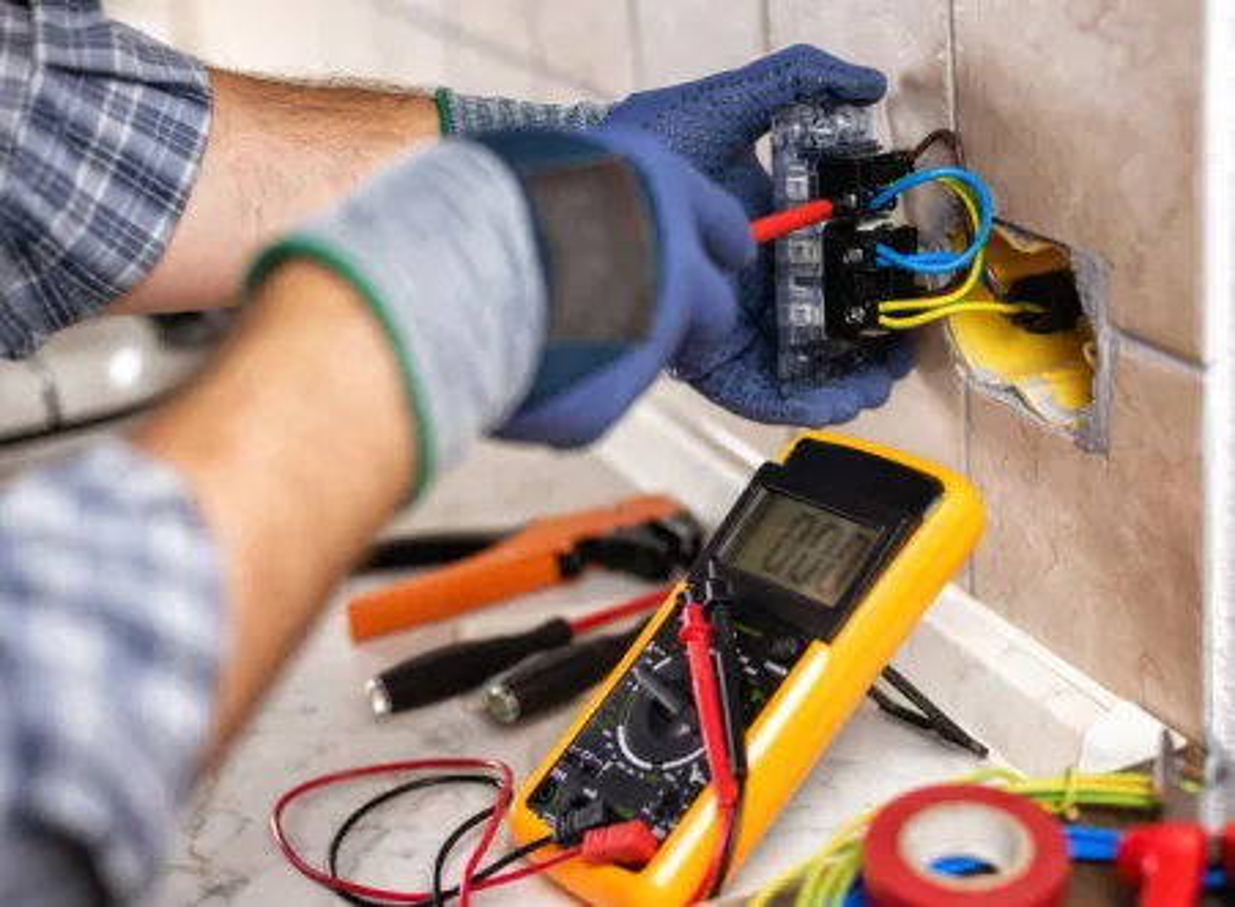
<question>For this photo, is the screwdriver near (483, 659) or the green glove cuff near (376, 308) closer to the camera?
(a) the green glove cuff (b) the screwdriver</question>
<answer>a</answer>
<question>Which of these two is further from the camera: the bundle of wires near (943, 258), the orange-handled pliers near (532, 563)?
(a) the bundle of wires (b) the orange-handled pliers</question>
<answer>b</answer>
<question>how wide would u say the bundle of wires near (943, 258) is
(a) 11.6 cm (b) 5.4 cm</question>
<answer>b</answer>
<question>how far apart the screwdriver near (483, 659) and the bundle of wires near (943, 258)
(a) 17.0 cm (b) 25.7 cm</question>
<answer>b</answer>
